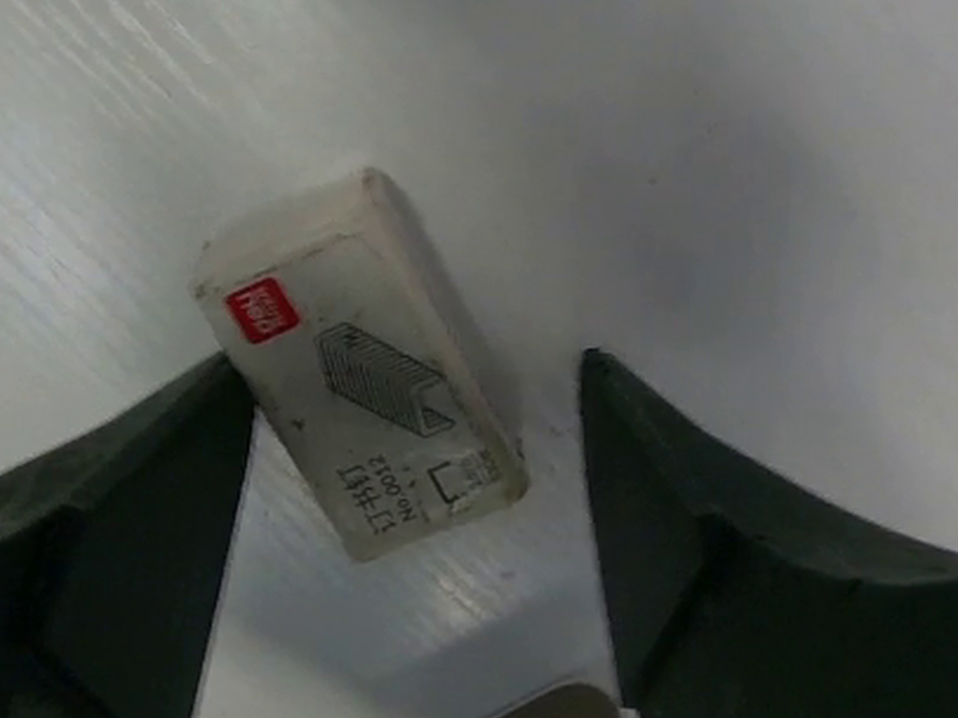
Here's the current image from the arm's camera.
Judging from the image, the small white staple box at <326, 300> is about 5.5 cm long.
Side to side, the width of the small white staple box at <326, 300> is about 3.1 cm.
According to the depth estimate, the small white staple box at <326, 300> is 13.0 cm from the camera.
